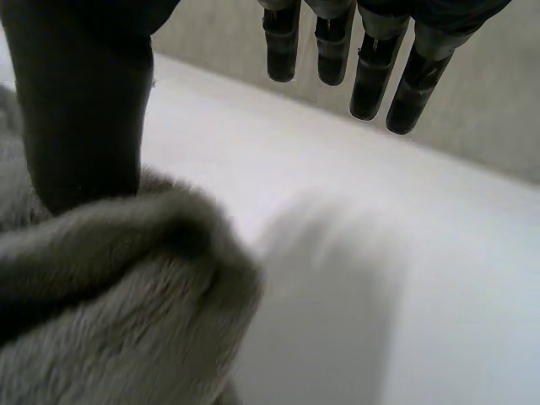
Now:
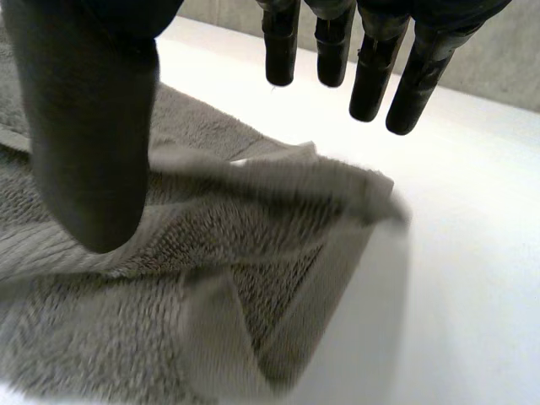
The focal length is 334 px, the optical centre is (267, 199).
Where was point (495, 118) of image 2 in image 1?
out of view
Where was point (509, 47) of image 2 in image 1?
out of view
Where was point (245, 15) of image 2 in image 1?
[322, 93]
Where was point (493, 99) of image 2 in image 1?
out of view
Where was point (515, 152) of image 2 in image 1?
out of view
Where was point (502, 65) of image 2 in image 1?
out of view
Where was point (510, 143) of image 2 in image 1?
out of view
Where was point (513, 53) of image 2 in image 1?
out of view
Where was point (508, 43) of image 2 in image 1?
out of view
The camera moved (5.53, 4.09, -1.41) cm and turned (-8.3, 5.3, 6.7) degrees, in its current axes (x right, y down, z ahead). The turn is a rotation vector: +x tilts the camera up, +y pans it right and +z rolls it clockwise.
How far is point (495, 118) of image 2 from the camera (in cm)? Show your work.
Match in image 1: out of view, so can't triangulate
Estimated depth: about 42.8 cm
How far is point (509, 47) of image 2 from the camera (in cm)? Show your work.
Match in image 1: out of view, so can't triangulate
Estimated depth: about 46.1 cm
